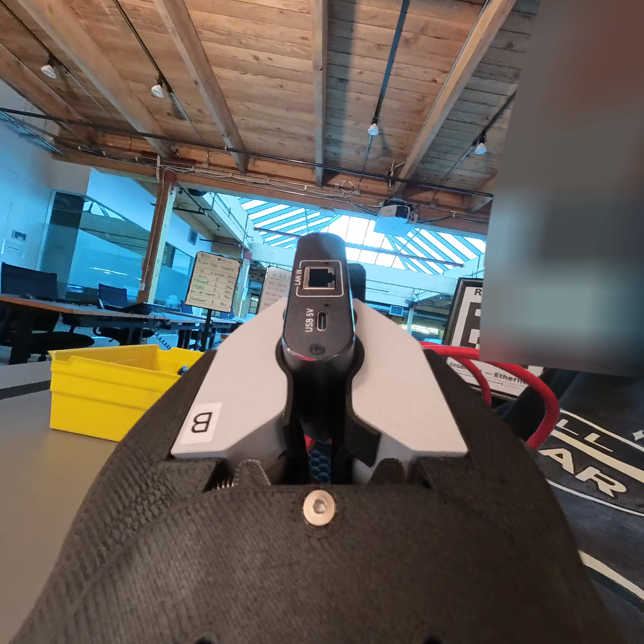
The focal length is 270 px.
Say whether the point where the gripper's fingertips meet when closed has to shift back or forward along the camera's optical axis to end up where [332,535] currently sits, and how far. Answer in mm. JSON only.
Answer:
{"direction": "back", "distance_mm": 98}

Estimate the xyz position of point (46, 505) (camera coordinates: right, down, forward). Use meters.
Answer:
(-0.235, 0.157, 0.231)

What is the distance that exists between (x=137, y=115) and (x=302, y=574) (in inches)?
198.95

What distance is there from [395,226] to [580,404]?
13.319 ft

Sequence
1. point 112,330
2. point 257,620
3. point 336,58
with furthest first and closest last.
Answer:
1. point 112,330
2. point 336,58
3. point 257,620

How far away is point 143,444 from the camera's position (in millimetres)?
64

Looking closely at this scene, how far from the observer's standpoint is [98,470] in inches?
11.31

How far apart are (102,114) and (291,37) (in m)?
3.321

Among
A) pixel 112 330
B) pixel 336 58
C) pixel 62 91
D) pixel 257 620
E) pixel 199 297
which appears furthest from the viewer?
pixel 62 91

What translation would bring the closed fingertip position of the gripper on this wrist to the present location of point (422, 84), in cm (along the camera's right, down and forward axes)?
(98.5, -232.2, 251.2)

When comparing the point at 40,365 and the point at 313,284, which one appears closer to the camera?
the point at 313,284

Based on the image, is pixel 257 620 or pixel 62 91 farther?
pixel 62 91

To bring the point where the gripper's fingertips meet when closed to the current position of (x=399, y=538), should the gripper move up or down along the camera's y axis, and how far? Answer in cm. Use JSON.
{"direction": "down", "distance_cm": 4.6}

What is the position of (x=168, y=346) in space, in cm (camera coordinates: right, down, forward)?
(-204.0, 32.3, 359.2)

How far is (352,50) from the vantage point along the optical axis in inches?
96.89

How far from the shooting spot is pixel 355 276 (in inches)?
11.52

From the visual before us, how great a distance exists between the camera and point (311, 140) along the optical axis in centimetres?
374.1

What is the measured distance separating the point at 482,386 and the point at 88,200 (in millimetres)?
6333

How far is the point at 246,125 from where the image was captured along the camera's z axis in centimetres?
366.6

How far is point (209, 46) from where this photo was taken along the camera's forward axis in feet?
8.743

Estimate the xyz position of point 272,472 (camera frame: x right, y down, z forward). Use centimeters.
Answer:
(-1.5, 4.6, 8.3)

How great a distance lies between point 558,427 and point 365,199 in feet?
15.230

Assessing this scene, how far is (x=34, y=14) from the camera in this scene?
2.349 metres

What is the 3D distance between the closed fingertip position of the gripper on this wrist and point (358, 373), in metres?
0.066

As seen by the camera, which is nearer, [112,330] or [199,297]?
[199,297]

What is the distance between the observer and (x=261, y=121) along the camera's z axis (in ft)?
11.597

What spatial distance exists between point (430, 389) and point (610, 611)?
16.9 cm
